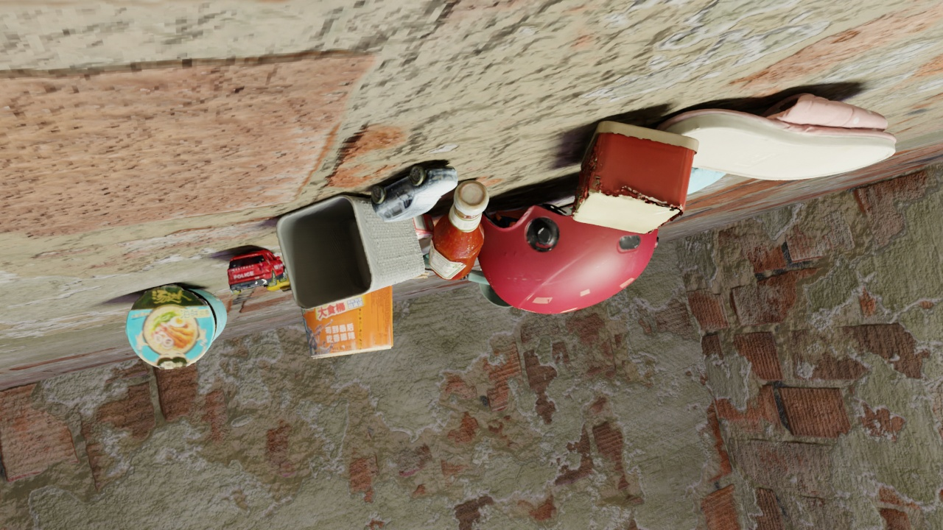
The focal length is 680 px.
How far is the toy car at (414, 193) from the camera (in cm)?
58.4
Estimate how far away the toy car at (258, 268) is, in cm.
77.5
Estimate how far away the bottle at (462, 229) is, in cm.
75.3
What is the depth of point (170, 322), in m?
0.871
